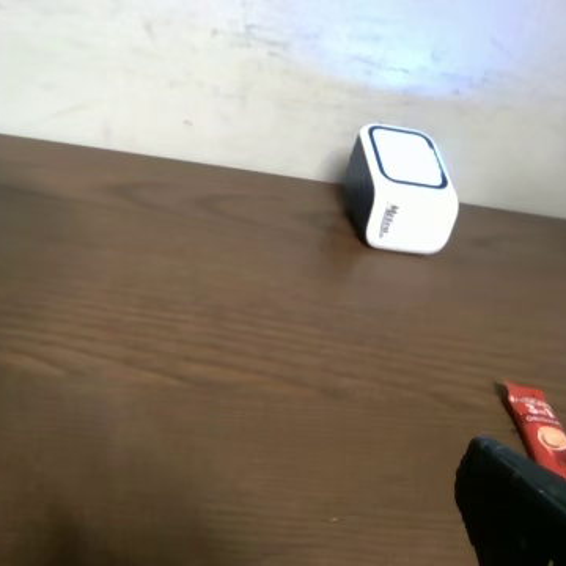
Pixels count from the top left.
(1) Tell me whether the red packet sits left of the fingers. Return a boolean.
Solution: false
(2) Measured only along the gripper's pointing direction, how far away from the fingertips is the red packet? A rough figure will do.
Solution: Depth-wise, along the approach, the red packet lies in front of the fingers by 171 mm.
